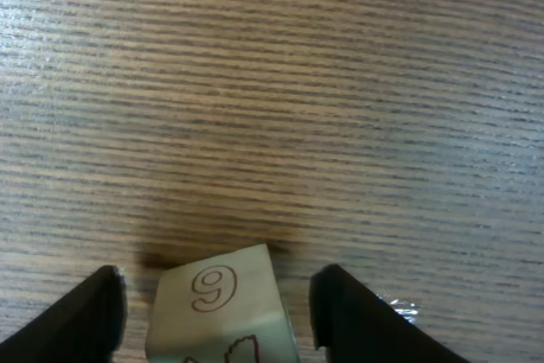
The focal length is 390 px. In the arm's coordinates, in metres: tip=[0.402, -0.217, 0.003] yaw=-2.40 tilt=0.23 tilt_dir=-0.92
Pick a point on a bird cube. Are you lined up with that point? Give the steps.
Bird cube: pixel (218, 323)
Going straight down, the gripper lands at: (220, 286)
Error right in the image ≈ -0.001 m
Error up in the image ≈ 0.001 m
Image right, in the arm's axes = (cos(yaw), sin(yaw)) = (cos(-2.40), sin(-2.40)) = (-0.737, -0.675)
Image up, in the arm's axes = (-sin(yaw), cos(yaw)) = (0.675, -0.737)
Move = error right × image right + error up × image up = -0.001 × (-0.737, -0.675) + 0.001 × (0.675, -0.737) = (0.001, 0.000) m
New position = tip + move = (0.402, -0.217) + (0.001, 0.000) = (0.403, -0.217) m
Distance to move = √(0.001² + 0.000²) = 0.001 m
Lined up (within 0.02 m)? 0.001 < 0.02, so yes
